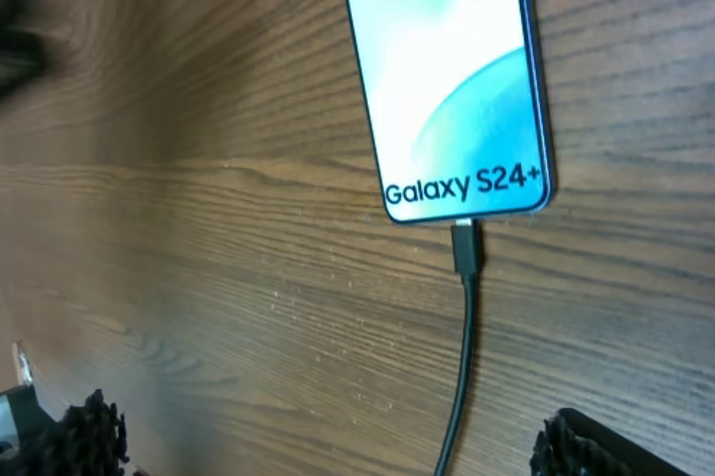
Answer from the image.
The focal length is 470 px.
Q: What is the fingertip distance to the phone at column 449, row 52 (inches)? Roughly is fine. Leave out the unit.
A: 6
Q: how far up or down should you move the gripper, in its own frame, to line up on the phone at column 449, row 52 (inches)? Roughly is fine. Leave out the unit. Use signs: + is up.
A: 3
